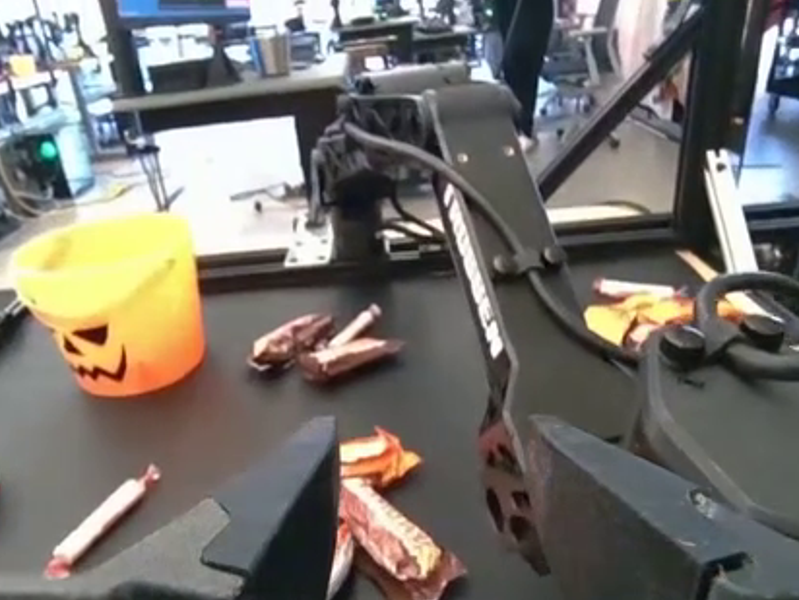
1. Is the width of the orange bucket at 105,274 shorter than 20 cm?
Yes
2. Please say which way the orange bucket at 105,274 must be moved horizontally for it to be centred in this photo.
right
